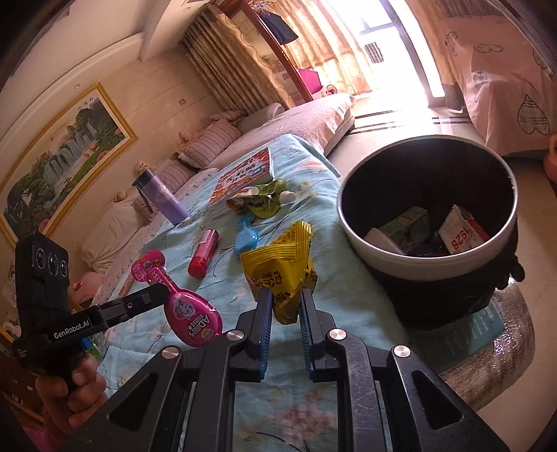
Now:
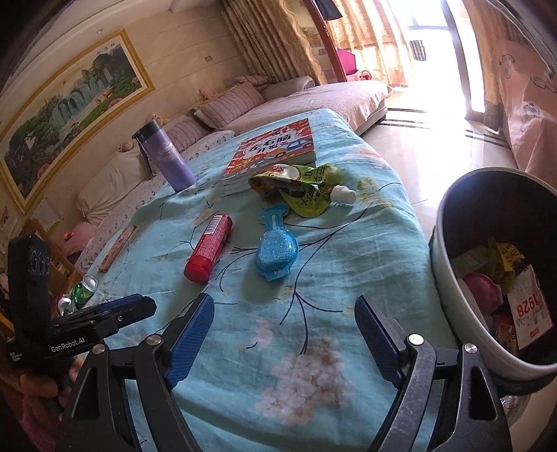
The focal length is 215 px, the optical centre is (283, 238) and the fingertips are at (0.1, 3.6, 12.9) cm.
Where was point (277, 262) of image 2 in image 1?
[245, 246]
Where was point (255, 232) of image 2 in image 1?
[233, 236]
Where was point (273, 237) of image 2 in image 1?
[243, 234]
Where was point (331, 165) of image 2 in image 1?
[280, 179]
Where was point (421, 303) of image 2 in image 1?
[328, 244]
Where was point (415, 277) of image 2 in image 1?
[324, 230]
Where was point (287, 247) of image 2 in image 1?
[252, 237]
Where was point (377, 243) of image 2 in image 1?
[305, 219]
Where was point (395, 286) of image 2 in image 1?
[313, 239]
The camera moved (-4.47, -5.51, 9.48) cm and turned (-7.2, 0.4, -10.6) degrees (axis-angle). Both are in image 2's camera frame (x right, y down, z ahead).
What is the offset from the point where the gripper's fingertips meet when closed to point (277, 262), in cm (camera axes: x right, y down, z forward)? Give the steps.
In image 1: (245, 246)
Lens distortion: small
With the camera's turn undone = (245, 246) rotated by (7.2, -0.4, 10.6) degrees = (245, 212)
Parallax in y = 212 - 262 = -50 px
Pixels from centre = 212 - 238 = -26 px
Depth = (focal length * move down - pixels from centre * move ahead) / parallax = (215 * (-5.51) - (-26) * 9.48) / (-50) = (-1184.65 - (-246.48)) / (-50) = -938.17 / (-50) = 18.8 cm
Right of the camera = (x - centre x) * depth / focal length = (277 - 283) * 18.8 / 215 = -0.5 cm
Down from the camera = (y - centre y) * depth / focal length = (262 - 238) * 18.8 / 215 = 2.1 cm
From the fingertips = (right, down, depth) - fingertips = (-0.5, 2.1, 18.8) - (0.1, 3.6, 12.9) = (-0.6, -1.5, 5.9) cm
If I closed now, would that point be between the fingertips? no
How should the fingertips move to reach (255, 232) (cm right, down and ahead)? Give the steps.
In image 1: (233, 236)
Lens distortion: small
With the camera's turn undone = (233, 236) rotated by (7.2, -0.4, 10.6) degrees = (235, 199)
Parallax in y = 199 - 232 = -33 px
Pixels from centre = 199 - 238 = -39 px
Depth = (focal length * move down - pixels from centre * move ahead) / parallax = (215 * (-5.51) - (-39) * 9.48) / (-33) = (-1184.65 - (-369.72)) / (-33) = -814.93 / (-33) = 24.7 cm
Right of the camera = (x - centre x) * depth / focal length = (255 - 283) * 24.7 / 215 = -3.2 cm
Down from the camera = (y - centre y) * depth / focal length = (232 - 238) * 24.7 / 215 = -0.7 cm
From the fingertips = (right, down, depth) - fingertips = (-3.2, -0.7, 24.7) - (0.1, 3.6, 12.9) = (-3.3, -4.3, 11.8) cm
If I closed now, would that point be between the fingertips? no
